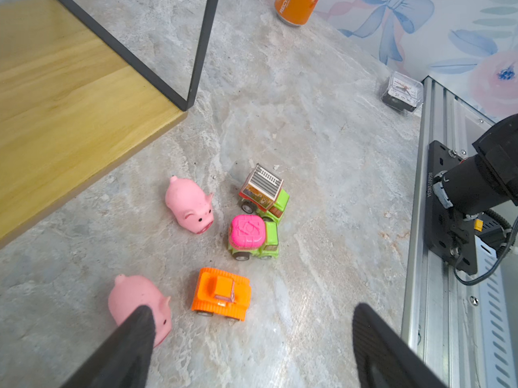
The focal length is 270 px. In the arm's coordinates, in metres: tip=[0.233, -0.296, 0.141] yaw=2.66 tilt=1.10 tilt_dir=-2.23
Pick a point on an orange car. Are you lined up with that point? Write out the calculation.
Orange car: at (220, 292)
Spot straight below the gripper: (192, 343)
Offset right in the picture ≈ 0.011 m
Offset up in the picture ≈ 0.026 m
Picture right, in the arm's axes = (cos(yaw), sin(yaw)) = (cos(2.66), sin(2.66)) = (-0.886, 0.463)
Picture up, in the arm's axes = (-sin(yaw), cos(yaw)) = (-0.463, -0.886)
Move = offset right × picture right + offset up × picture up = 0.011 × (-0.886, 0.463) + 0.026 × (-0.463, -0.886) = (-0.022, -0.018) m
New position = tip + move = (0.233, -0.296) + (-0.022, -0.018) = (0.211, -0.314) m
Distance to move = √((-0.022)² + (-0.018)²) = 0.028 m
Lined up (within 0.02 m)? 0.028 ≥ 0.02, so no
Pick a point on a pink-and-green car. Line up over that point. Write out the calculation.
Pink-and-green car: at (252, 236)
Spot straight below the gripper: (192, 343)
Offset right in the picture ≈ 0.035 m
Offset up in the picture ≈ 0.067 m
Picture right, in the arm's axes = (cos(yaw), sin(yaw)) = (cos(2.66), sin(2.66)) = (-0.886, 0.463)
Picture up, in the arm's axes = (-sin(yaw), cos(yaw)) = (-0.463, -0.886)
Move = offset right × picture right + offset up × picture up = 0.035 × (-0.886, 0.463) + 0.067 × (-0.463, -0.886) = (-0.062, -0.043) m
New position = tip + move = (0.233, -0.296) + (-0.062, -0.043) = (0.171, -0.339) m
Distance to move = √((-0.062)² + (-0.043)²) = 0.075 m
Lined up already (within 0.02 m)? 0.075 ≥ 0.02, so no
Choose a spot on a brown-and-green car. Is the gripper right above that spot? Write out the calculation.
Brown-and-green car: at (264, 193)
Spot straight below the gripper: (192, 343)
Offset right in the picture ≈ 0.045 m
Offset up in the picture ≈ 0.104 m
Picture right, in the arm's axes = (cos(yaw), sin(yaw)) = (cos(2.66), sin(2.66)) = (-0.886, 0.463)
Picture up, in the arm's axes = (-sin(yaw), cos(yaw)) = (-0.463, -0.886)
Move = offset right × picture right + offset up × picture up = 0.045 × (-0.886, 0.463) + 0.104 × (-0.463, -0.886) = (-0.088, -0.071) m
New position = tip + move = (0.233, -0.296) + (-0.088, -0.071) = (0.145, -0.367) m
Distance to move = √((-0.088)² + (-0.071)²) = 0.113 m
Lined up (within 0.02 m)? 0.113 ≥ 0.02, so no
